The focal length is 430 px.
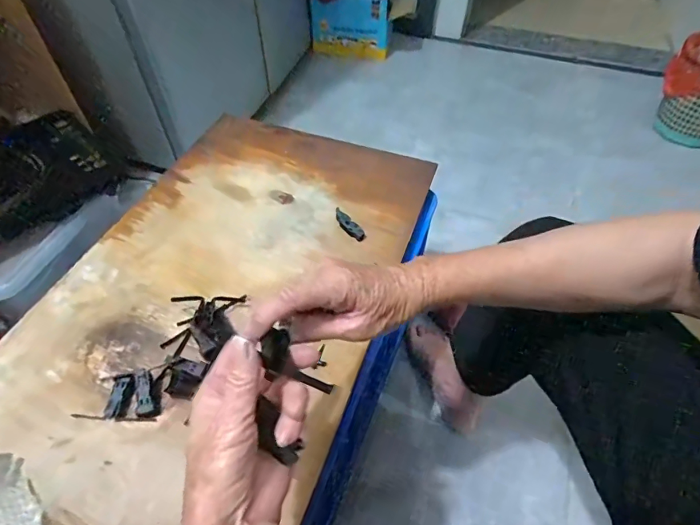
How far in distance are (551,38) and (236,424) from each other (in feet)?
5.392

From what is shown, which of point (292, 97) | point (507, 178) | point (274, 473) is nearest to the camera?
point (274, 473)

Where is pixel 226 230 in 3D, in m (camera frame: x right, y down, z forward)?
(-0.174, -0.045, 0.605)

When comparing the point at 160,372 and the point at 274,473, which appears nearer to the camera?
the point at 274,473

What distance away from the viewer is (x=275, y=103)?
1.357 meters

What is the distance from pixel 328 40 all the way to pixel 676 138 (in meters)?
1.068

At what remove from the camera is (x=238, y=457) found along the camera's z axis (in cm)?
24.9

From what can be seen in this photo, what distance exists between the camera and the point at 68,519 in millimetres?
385

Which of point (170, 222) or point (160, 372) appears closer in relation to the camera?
point (160, 372)

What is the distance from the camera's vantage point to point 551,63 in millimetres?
1435

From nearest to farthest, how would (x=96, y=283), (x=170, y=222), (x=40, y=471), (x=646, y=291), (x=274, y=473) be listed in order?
(x=274, y=473) < (x=646, y=291) < (x=40, y=471) < (x=96, y=283) < (x=170, y=222)

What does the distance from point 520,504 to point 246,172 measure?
67.7 centimetres

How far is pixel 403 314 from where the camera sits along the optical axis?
0.336 metres

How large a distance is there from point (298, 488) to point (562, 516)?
472 millimetres

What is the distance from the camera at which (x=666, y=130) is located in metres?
1.146

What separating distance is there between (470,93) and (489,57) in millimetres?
191

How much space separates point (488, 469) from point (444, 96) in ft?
3.897

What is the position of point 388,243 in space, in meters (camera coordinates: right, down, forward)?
(0.053, -0.027, 0.591)

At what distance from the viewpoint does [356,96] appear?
134.7 centimetres

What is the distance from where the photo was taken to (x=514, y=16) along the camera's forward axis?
157.5 centimetres

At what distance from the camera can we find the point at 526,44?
1473 mm

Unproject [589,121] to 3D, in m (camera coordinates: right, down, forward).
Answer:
(0.707, -0.418, 1.266)

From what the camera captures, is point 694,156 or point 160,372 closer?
point 160,372
